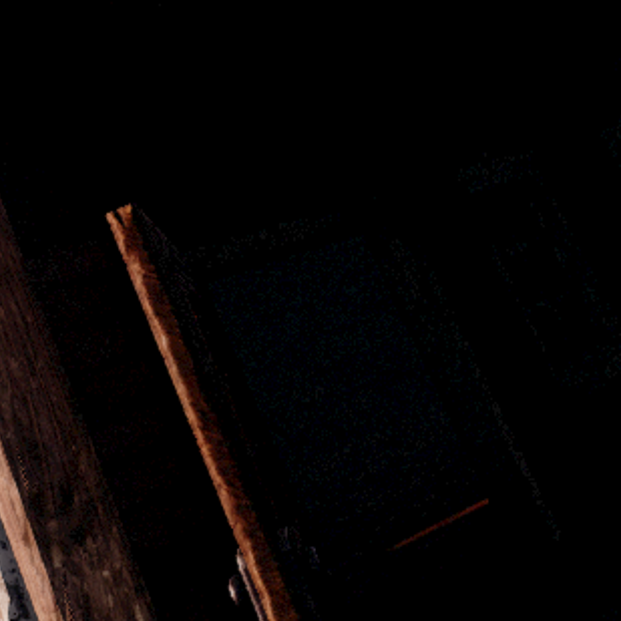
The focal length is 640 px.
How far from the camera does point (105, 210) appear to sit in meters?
3.12

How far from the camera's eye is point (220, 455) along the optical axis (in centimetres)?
169

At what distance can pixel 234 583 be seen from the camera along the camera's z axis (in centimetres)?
175

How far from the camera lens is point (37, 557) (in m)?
0.88

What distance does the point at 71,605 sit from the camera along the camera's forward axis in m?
0.89

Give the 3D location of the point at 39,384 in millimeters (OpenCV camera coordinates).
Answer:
(-422, 116, 944)

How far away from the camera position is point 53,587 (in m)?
0.88

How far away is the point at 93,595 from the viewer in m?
0.91

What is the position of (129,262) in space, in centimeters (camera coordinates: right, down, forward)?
(-50, -13, 171)

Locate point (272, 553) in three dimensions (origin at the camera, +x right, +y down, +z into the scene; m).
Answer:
(-0.11, 0.62, 1.68)

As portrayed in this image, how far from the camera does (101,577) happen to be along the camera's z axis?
3.03 feet

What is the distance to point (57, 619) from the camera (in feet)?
2.88
